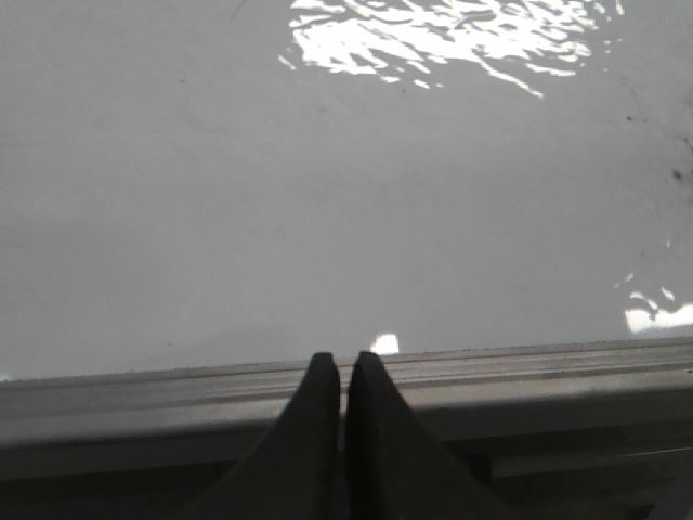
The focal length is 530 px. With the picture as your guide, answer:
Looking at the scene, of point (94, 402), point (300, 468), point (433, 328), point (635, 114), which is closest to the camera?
point (300, 468)

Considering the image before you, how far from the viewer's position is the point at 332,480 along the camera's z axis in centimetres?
7.1

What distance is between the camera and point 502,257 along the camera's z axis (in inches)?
7.51

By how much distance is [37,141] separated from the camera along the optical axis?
171mm

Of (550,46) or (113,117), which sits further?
(550,46)

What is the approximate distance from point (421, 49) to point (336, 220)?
7.1 cm

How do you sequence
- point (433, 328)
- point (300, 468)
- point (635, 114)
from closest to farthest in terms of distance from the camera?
point (300, 468) → point (433, 328) → point (635, 114)

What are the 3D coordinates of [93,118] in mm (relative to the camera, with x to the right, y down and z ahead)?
(-82, -39, 175)

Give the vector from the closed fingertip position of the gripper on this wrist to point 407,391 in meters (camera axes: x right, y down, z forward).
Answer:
(0.020, 0.017, 0.058)

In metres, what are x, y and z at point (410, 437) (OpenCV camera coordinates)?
(0.010, 0.030, 0.080)

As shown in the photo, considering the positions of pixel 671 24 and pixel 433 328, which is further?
pixel 671 24

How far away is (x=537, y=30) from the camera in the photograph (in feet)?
0.67

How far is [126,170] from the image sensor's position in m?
0.17

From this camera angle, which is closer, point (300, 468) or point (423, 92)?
point (300, 468)

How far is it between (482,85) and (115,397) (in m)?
0.16

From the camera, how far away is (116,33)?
0.586ft

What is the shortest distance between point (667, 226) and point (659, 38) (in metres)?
0.07

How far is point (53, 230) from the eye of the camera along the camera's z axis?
16.9 centimetres

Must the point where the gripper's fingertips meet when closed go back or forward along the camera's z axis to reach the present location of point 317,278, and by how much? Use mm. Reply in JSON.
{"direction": "forward", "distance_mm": 63}

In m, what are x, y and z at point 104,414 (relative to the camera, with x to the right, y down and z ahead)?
(-0.073, 0.053, 0.162)

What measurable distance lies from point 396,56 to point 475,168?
4.9cm

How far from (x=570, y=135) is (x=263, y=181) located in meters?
0.12

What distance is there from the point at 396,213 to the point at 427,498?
0.13m

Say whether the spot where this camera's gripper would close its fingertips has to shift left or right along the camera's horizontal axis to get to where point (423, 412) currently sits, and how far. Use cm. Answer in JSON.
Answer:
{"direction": "right", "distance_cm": 2.5}

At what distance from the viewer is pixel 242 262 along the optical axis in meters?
0.18

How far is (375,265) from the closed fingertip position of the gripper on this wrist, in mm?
72

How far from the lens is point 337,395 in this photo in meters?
0.09
